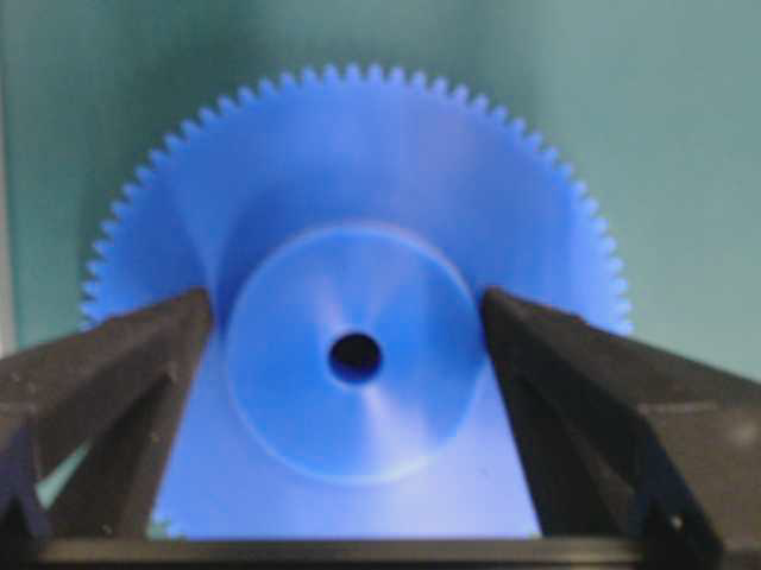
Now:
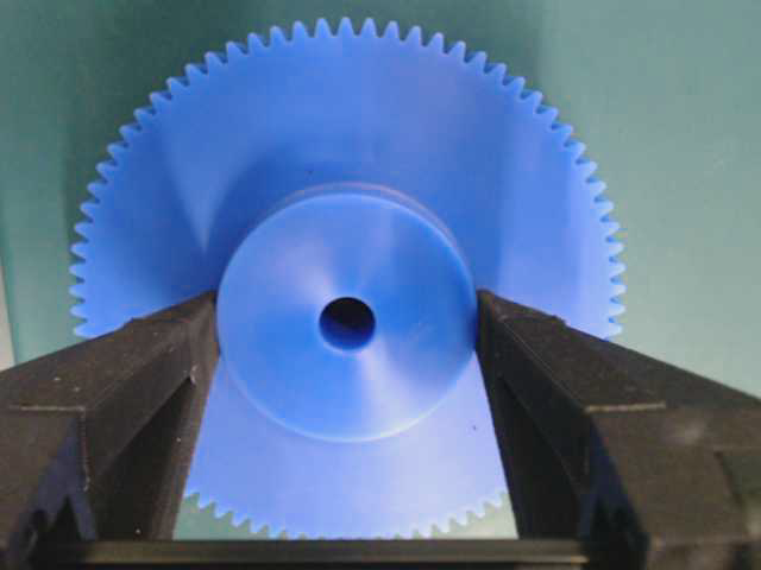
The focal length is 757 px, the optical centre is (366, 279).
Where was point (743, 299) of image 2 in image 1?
[746, 266]
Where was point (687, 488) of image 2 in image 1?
on the gripper
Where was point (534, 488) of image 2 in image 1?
on the gripper
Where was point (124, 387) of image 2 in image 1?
on the gripper
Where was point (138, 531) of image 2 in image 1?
on the gripper
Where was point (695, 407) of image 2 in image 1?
on the gripper
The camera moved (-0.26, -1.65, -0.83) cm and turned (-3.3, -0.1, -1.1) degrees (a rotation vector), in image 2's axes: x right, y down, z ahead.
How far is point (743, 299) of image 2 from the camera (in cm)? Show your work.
In image 1: (746, 266)
Lens distortion: small
Without the rotation = (746, 266) rotated by (3.3, 0.1, 1.1) degrees = (749, 230)
Parallax in y = 230 - 299 = -69 px
Pixels from centre = 230 - 279 = -49 px
Depth = (focal length * move down - pixels from centre * move ahead) / parallax = (757 * (-1.65) - (-49) * (-0.83)) / (-69) = (-1249.05 - 40.67) / (-69) = -1289.72 / (-69) = 18.7 cm
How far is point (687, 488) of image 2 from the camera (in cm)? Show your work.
In image 1: it moves with the camera, so can't triangulate
Estimated depth ~ 8.8 cm
